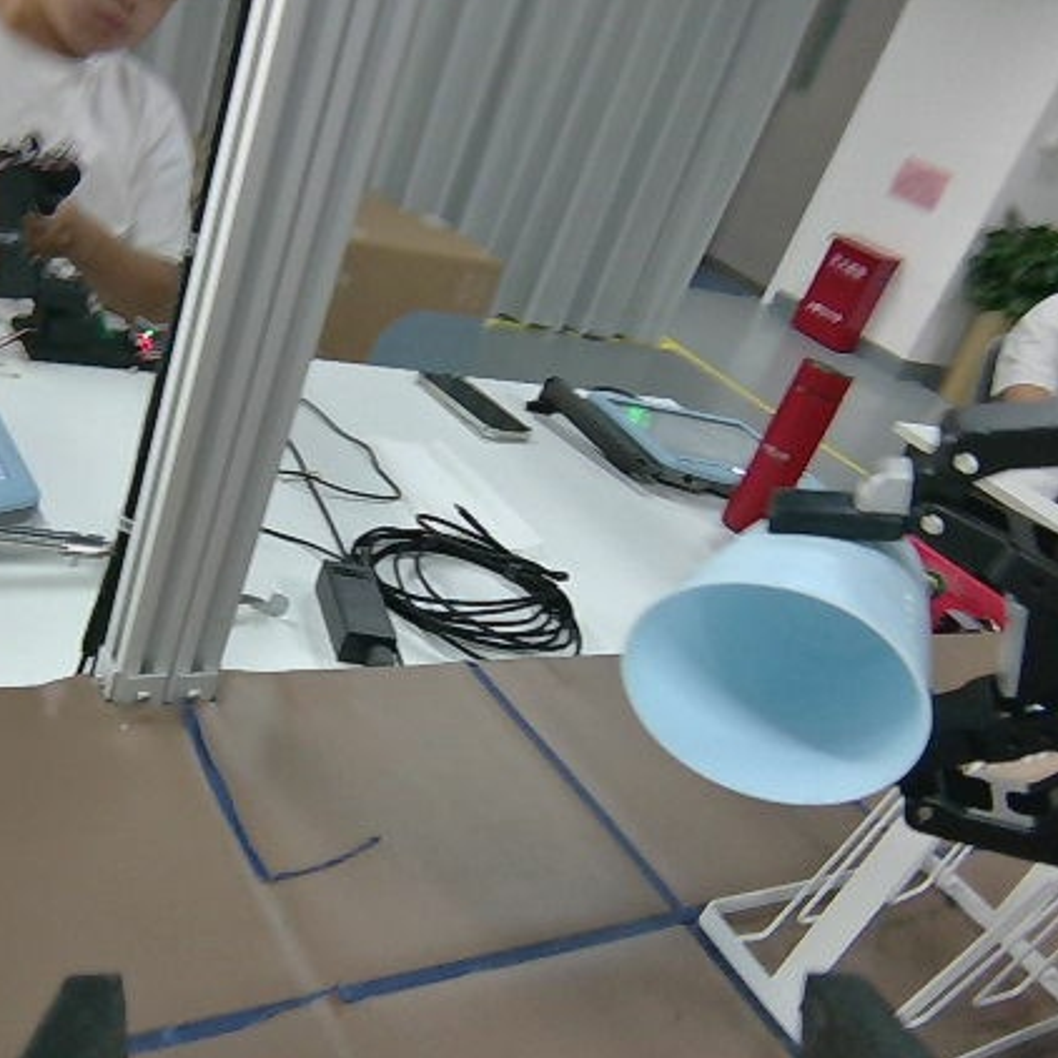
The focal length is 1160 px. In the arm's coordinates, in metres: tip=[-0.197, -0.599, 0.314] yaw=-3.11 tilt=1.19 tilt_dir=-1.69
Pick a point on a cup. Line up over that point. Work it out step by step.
Cup: at (775, 673)
Going straight down, the gripper lands: below the picture
Error right in the picture ≈ 0.144 m
Error up in the picture ≈ 0.215 m
Picture right, in the arm's axes = (cos(yaw), sin(yaw)) = (cos(-3.11), sin(-3.11)) = (-1.000, -0.032)
Picture up, in the arm's axes = (-sin(yaw), cos(yaw)) = (0.032, -1.000)
Move = error right × picture right + error up × picture up = 0.144 × (-1.000, -0.032) + 0.215 × (0.032, -1.000) = (-0.137, -0.220) m
New position = tip + move = (-0.197, -0.599) + (-0.137, -0.220) = (-0.334, -0.819) m
Length of the move = √((-0.137)² + (-0.220)²) = 0.259 m
Lined up before moving (within 0.02 m)? 0.259 ≥ 0.02, so no
